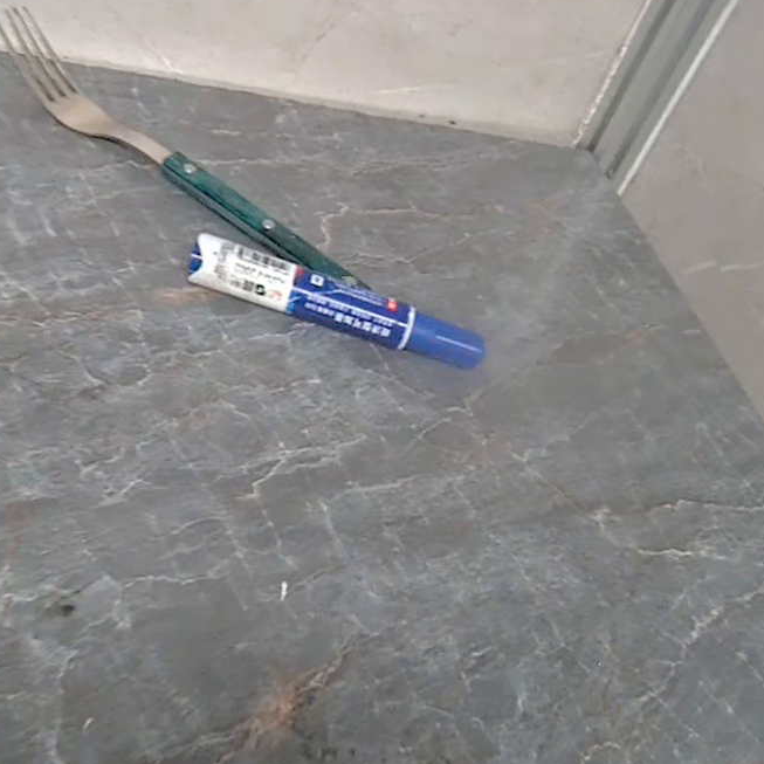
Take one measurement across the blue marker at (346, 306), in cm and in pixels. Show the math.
Real size ≈ 12.9 cm
Edge pixels: (191, 255), (484, 352)
Size in pixels = sqrt((484 - 191)^2 + (352 - 255)^2) = 309 px
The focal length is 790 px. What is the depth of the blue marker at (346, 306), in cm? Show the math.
Distance from the camera = focal length * real size / size in pixels = 790 * 12.9 / 309 = 33.0 cm
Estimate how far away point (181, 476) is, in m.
0.275
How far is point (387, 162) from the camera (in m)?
0.440
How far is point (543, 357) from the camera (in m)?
0.370
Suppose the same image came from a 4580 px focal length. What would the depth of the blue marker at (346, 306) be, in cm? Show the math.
Distance from the camera = focal length * real size / size in pixels = 4580 * 12.9 / 309 = 191.2 cm
